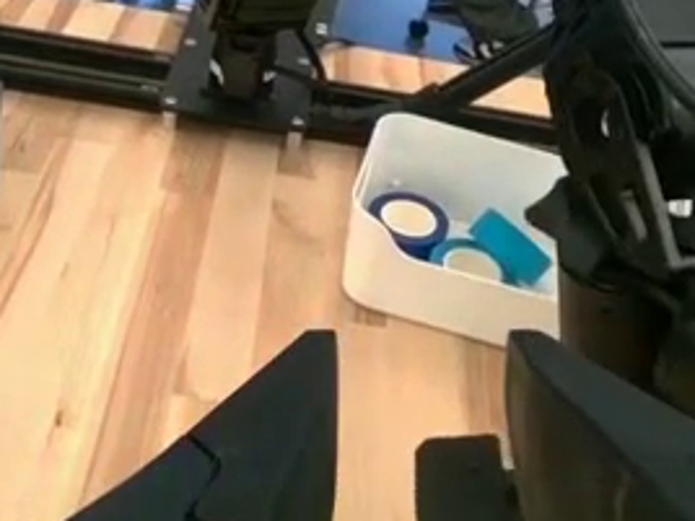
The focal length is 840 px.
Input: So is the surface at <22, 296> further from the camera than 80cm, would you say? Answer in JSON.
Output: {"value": false}
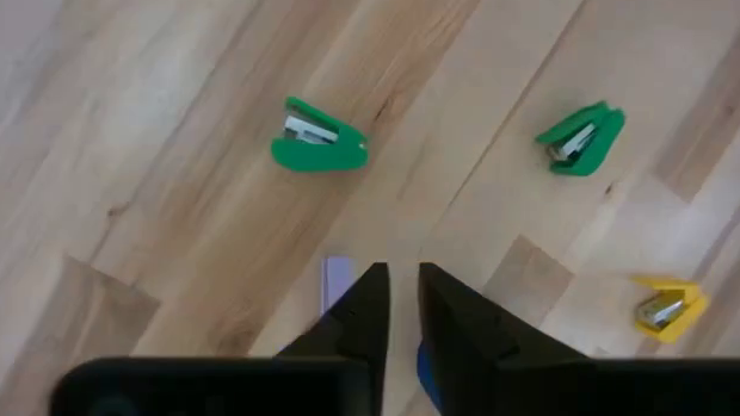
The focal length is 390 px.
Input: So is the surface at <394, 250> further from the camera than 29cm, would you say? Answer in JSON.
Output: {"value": false}
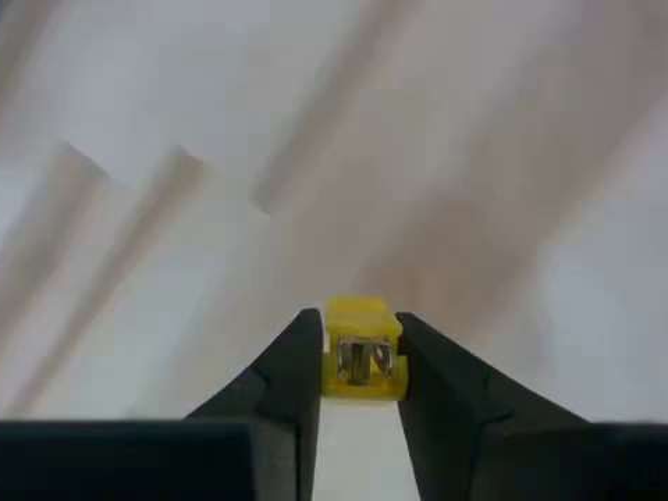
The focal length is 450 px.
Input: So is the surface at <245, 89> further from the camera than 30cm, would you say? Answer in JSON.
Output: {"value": false}
